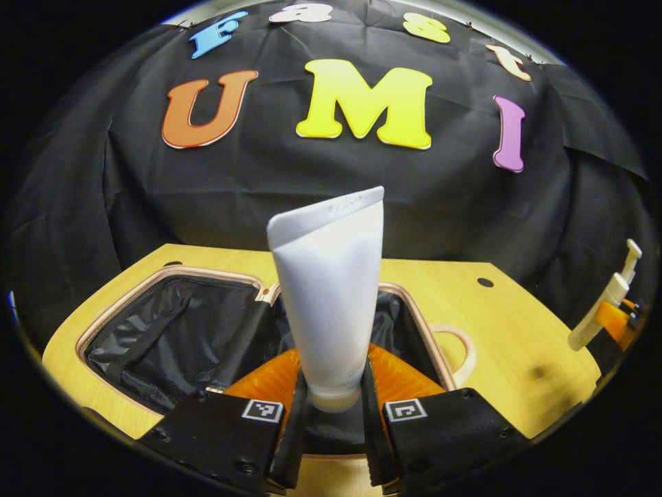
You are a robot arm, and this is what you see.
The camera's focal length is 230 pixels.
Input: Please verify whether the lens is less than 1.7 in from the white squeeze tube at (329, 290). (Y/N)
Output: N
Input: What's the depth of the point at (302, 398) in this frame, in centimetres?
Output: Its depth is about 7.7 cm.
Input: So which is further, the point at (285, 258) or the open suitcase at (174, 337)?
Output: It would be the open suitcase at (174, 337).
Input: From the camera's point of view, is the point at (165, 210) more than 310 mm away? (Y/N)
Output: Y
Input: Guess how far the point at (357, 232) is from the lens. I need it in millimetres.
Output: I'd say 70 mm.
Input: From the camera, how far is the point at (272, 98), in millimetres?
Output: Maybe 417 mm.
